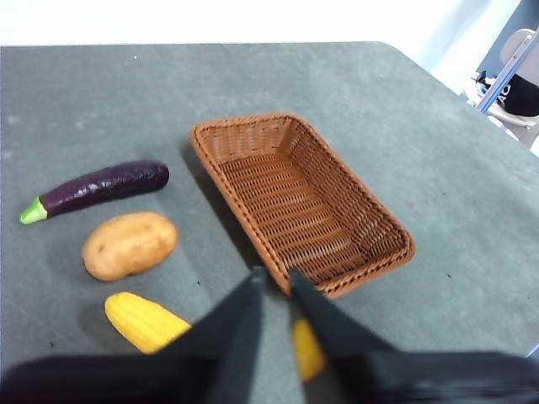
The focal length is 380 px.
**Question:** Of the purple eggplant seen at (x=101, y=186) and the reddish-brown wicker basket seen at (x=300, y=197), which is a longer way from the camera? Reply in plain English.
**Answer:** My answer is the reddish-brown wicker basket.

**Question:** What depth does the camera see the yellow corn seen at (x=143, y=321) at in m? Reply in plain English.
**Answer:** The camera is 0.341 m from the yellow corn seen at (x=143, y=321).

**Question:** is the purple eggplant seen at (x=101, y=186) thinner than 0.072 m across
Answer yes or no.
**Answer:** yes

